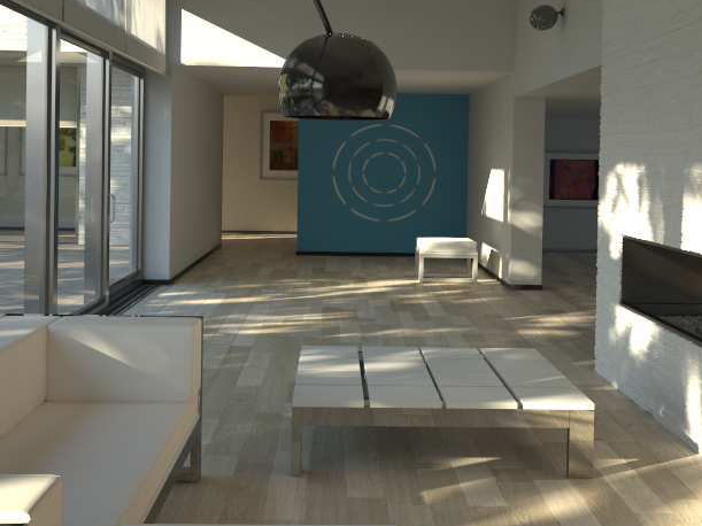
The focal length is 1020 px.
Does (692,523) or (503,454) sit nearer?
(692,523)

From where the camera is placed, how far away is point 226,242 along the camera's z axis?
15531 mm

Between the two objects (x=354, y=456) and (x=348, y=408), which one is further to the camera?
(x=354, y=456)

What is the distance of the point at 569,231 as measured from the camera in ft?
48.6

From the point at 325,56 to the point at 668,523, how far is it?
2326 millimetres

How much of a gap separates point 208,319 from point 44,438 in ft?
15.8

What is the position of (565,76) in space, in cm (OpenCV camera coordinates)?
(168, -146, 785)

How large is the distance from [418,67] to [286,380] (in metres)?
5.02

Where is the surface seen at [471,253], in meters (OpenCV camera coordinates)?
(1.28, -0.11, 10.80)

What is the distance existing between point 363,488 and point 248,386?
73.2 inches

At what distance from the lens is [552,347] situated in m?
7.13

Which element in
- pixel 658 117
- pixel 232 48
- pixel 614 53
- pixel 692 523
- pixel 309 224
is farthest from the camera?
pixel 309 224

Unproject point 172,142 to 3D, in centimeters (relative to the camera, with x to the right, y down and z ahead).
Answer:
(-180, -121, 1024)

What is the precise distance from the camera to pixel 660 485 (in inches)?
162

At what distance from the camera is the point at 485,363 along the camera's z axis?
4.95 m

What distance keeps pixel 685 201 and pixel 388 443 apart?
1763 millimetres

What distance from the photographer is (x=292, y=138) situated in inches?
683

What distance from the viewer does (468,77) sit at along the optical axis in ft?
35.6

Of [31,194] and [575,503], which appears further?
[31,194]

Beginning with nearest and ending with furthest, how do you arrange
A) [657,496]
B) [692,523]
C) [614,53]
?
[692,523] < [657,496] < [614,53]

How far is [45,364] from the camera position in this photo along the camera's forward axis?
12.3ft

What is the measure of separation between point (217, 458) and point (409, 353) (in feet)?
4.03

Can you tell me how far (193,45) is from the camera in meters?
10.0
